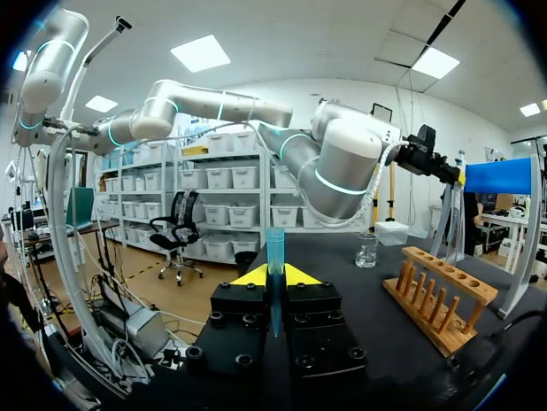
1. Need to know if the point at (258, 163) is further from the camera than the point at (350, 181).
A) Yes
B) No
A) Yes
2. From the camera's point of view, which is nearer: the point at (204, 306) or the point at (157, 156)?
A) the point at (157, 156)
B) the point at (204, 306)
B) the point at (204, 306)
3. The point at (136, 182) is how far from the camera?
A) 2.32 m
B) 1.26 m
C) 4.28 m
D) 0.69 m
A) 2.32 m
4. Depth of the point at (299, 104) from the viewer?
A) 4.02 m
B) 2.33 m
C) 1.36 m
B) 2.33 m
5. Could you tell me how far apart the point at (204, 306) and the point at (350, 181) really are?
A) 1.55 m
B) 0.79 m
C) 5.96 m
D) 3.04 m
A) 1.55 m
6. How far is it from the point at (282, 52) over to the point at (136, 182)?
A) 1.32 m
B) 2.78 m
C) 1.92 m
B) 2.78 m
